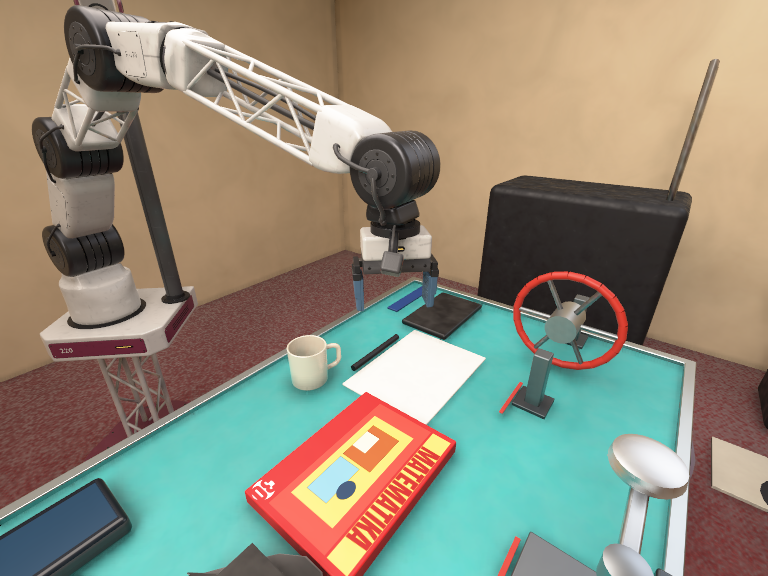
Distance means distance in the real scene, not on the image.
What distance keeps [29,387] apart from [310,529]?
2206 millimetres

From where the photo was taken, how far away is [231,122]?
100.81 inches

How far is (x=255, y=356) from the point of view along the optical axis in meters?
2.182

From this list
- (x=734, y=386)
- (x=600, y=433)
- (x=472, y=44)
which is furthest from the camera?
(x=472, y=44)

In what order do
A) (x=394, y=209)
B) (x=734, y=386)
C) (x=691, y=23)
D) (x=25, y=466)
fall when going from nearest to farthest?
(x=394, y=209) < (x=25, y=466) < (x=691, y=23) < (x=734, y=386)

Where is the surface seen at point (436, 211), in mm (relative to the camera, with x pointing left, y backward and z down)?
(-419, -3017, -611)

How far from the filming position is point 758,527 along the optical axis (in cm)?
130.2

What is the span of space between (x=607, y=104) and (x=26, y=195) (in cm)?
306.5

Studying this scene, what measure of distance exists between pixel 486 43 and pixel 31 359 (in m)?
3.216

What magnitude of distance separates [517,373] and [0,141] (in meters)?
2.410

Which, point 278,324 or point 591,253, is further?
point 278,324

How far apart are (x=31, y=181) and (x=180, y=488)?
2.039 m

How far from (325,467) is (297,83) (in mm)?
615

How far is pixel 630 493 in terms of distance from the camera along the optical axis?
14.55 inches

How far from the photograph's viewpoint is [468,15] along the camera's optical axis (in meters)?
2.390

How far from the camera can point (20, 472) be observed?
1.486 metres

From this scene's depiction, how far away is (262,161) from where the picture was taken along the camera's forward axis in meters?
2.824

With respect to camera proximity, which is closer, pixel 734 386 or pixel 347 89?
pixel 734 386

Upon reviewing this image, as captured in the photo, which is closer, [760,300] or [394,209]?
[394,209]

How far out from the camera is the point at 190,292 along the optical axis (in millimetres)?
1377

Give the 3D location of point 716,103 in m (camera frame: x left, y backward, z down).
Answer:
(-1.620, -1.842, -0.899)

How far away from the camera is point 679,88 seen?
6.249ft

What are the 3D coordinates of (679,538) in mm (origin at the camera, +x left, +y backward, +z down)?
(-433, -554, 367)
